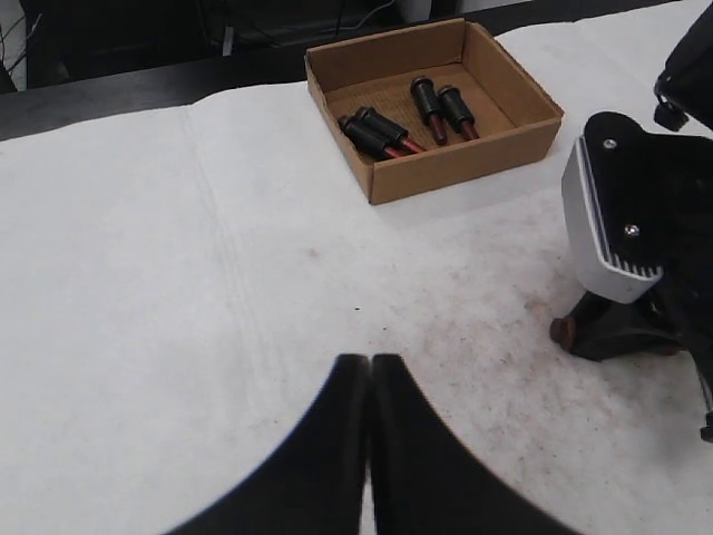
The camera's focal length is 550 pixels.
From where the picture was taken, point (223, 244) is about 14.8 in away.
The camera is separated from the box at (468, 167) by 16.1 in.
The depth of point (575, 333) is 12.5 in.
